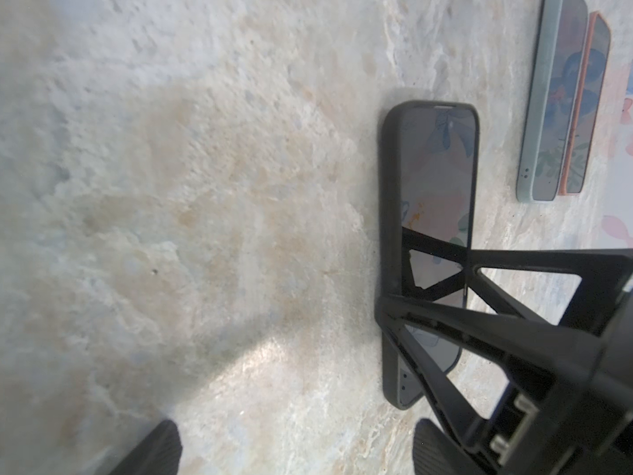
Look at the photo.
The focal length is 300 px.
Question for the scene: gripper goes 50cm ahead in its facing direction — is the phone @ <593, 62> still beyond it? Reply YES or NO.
NO
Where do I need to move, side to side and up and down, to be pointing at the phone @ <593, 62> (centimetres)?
28.7cm to the right and 12.1cm up.
